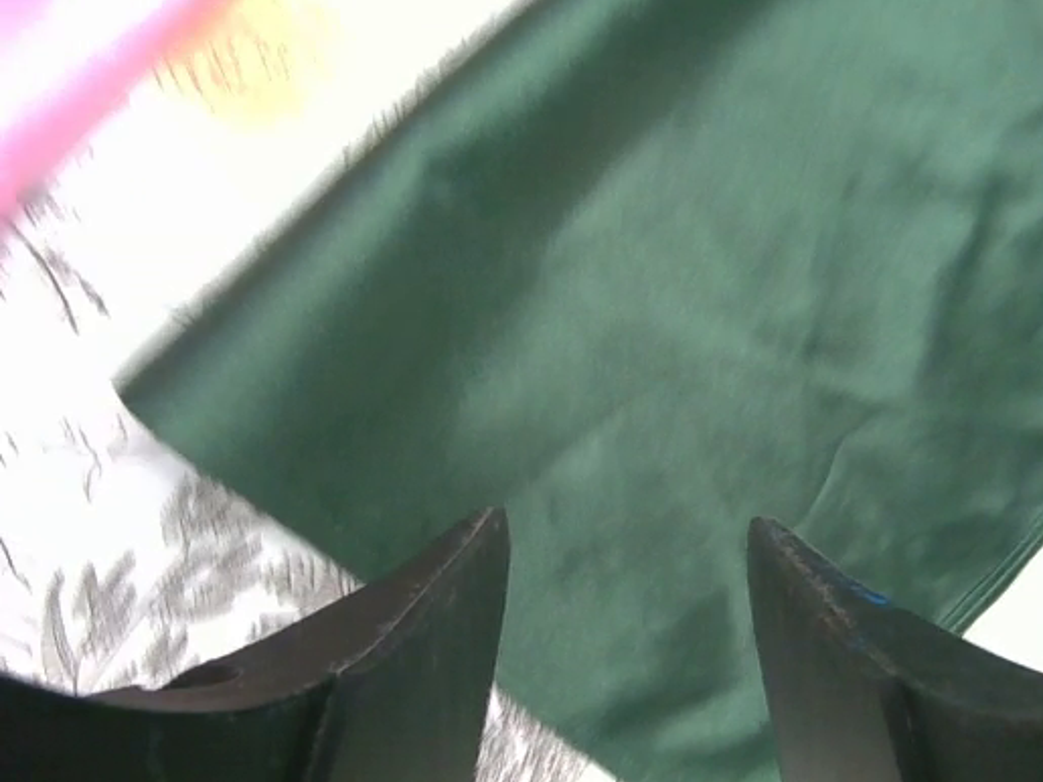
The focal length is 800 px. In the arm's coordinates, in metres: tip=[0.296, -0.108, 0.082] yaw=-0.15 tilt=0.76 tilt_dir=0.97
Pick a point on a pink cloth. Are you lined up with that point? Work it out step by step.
Pink cloth: pixel (92, 13)
Spot straight below the gripper: (535, 461)
Offset right in the picture ≈ -0.085 m
Offset up in the picture ≈ 0.093 m
Picture right, in the arm's axes = (cos(yaw), sin(yaw)) = (cos(-0.15), sin(-0.15)) = (0.989, -0.149)
Picture up, in the arm's axes = (-sin(yaw), cos(yaw)) = (0.149, 0.989)
Move = offset right × picture right + offset up × picture up = -0.085 × (0.989, -0.149) + 0.093 × (0.149, 0.989) = (-0.070, 0.105) m
Goal = tip + move = (0.296, -0.108) + (-0.070, 0.105) = (0.226, -0.003) m
Distance to move = √((-0.070)² + 0.105²) = 0.126 m
Lined up (within 0.02 m)? 0.126 ≥ 0.02, so no
